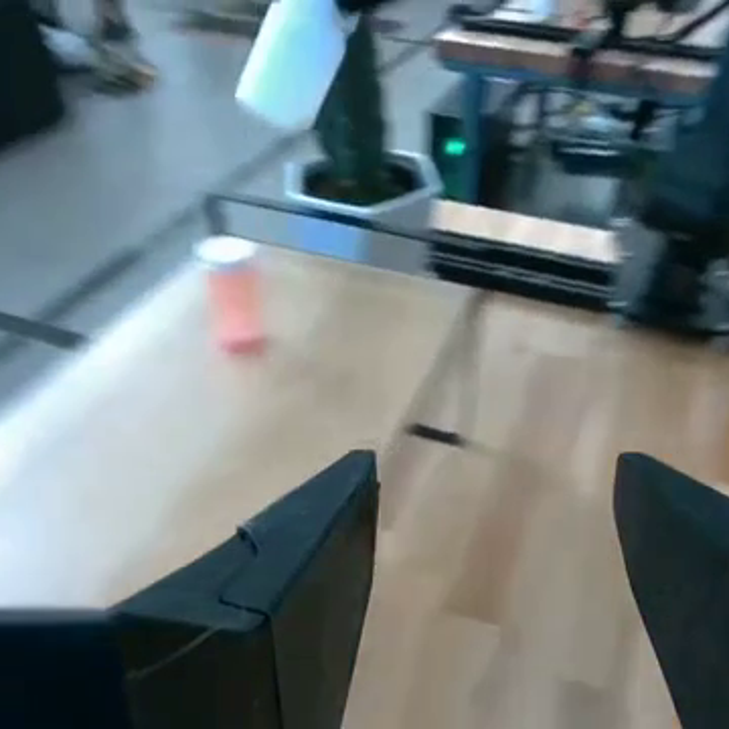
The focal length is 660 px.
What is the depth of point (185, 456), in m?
0.32
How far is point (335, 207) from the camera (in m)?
0.55
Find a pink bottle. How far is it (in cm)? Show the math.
Position in the image: (227, 254)
Edges: (223, 237), (240, 354)
Span in the image = √((240 − 223)² + (354 − 237)²) = 118 px
Real span ≈ 6.9 cm
Distance from the camera = focal length × real span ÷ span in the image = 660 × 6.9 ÷ 118 = 38.6 cm
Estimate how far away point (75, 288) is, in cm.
213.2
